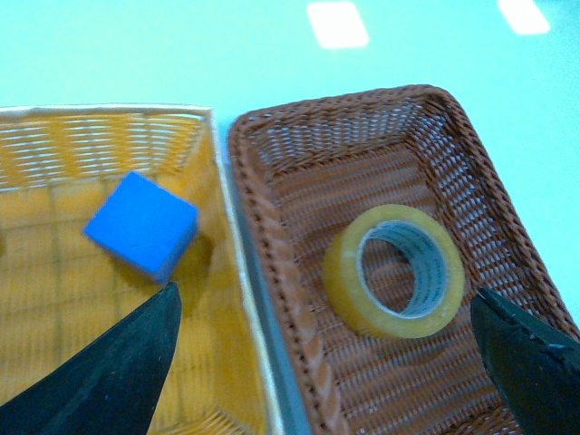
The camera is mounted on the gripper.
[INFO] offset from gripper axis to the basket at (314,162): Right: 2cm, down: 6cm.
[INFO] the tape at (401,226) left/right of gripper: Right.
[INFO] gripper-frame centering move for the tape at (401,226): Right: 9cm, down: 9cm.
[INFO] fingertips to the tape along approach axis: 19cm.
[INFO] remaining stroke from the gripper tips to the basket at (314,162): 27cm.
